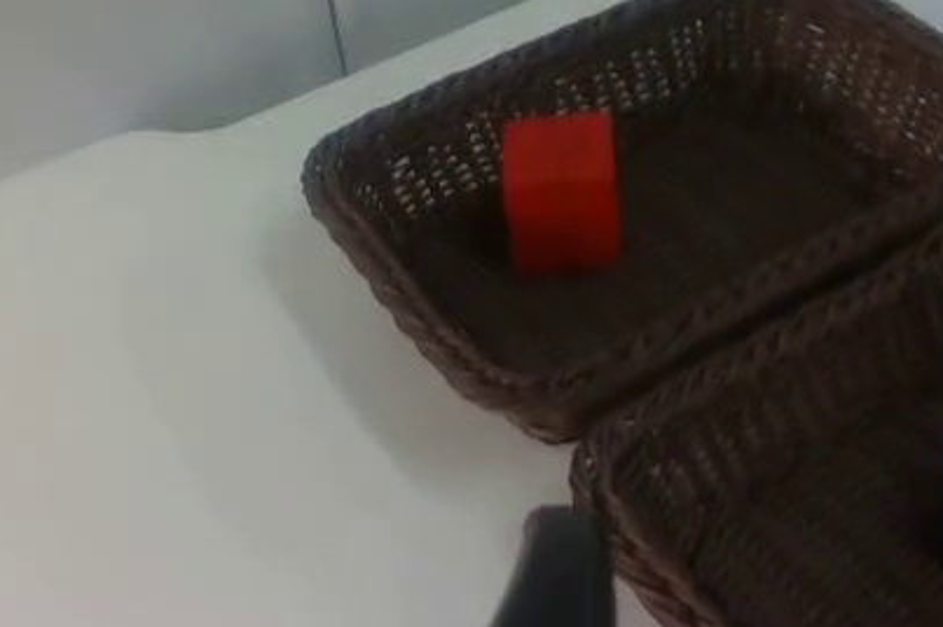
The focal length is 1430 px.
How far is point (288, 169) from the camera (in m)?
0.73
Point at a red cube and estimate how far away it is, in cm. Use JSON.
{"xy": [558, 157], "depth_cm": 62.2}
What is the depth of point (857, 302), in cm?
56.1
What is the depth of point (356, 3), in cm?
80.0
